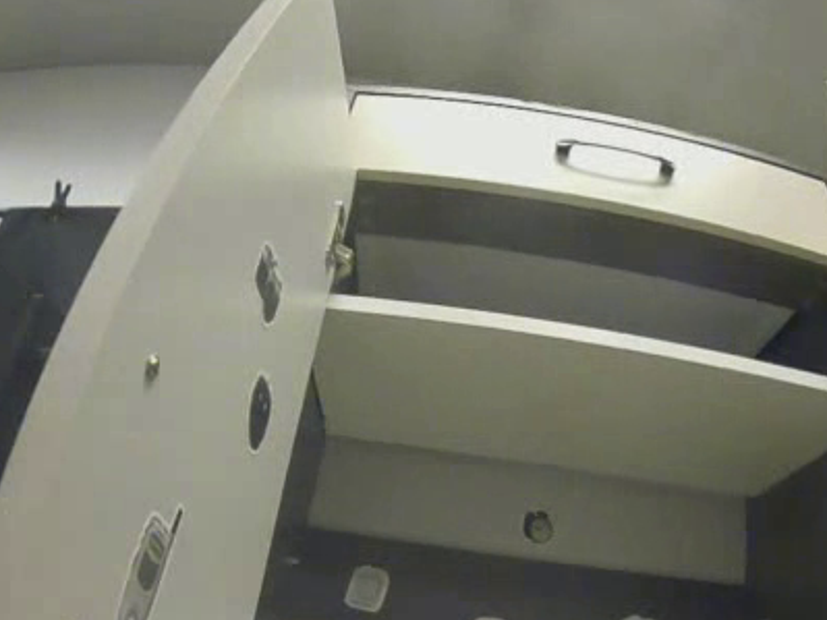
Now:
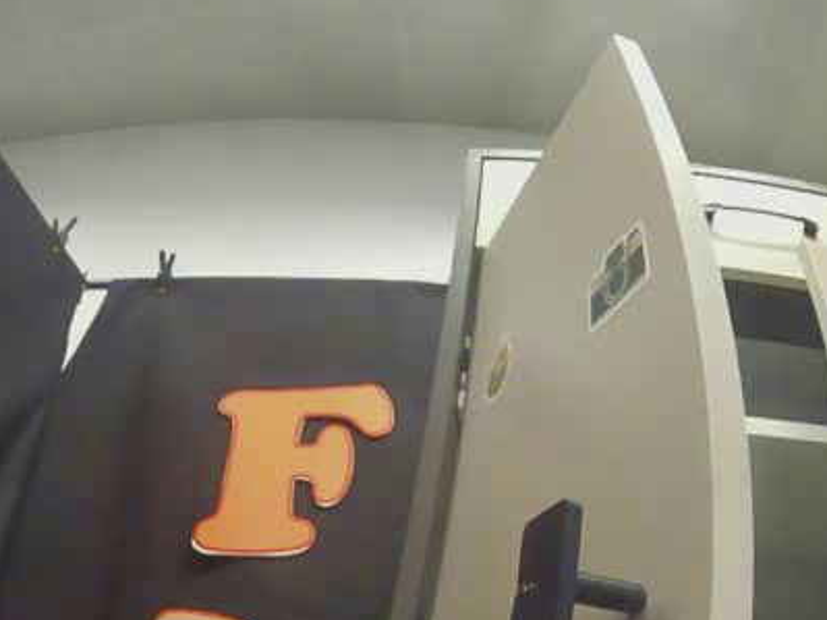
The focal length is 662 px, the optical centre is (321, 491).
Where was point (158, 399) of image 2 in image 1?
[41, 321]
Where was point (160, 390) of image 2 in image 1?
[44, 313]
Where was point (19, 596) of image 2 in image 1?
out of view
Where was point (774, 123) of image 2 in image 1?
[692, 92]
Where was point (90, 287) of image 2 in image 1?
out of view
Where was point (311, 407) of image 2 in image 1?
hidden
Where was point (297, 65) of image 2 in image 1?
[217, 8]
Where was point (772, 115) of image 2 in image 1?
[691, 84]
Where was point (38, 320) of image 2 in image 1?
out of view
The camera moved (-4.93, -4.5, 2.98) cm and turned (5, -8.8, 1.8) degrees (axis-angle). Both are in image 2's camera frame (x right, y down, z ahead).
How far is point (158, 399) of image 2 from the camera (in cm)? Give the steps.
In image 1: (41, 321)
Lens distortion: too large to triangulate
Estimated depth ≈ 112.4 cm
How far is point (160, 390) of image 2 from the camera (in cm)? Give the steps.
In image 1: (44, 313)
Lens distortion: too large to triangulate
Estimated depth ≈ 113.1 cm
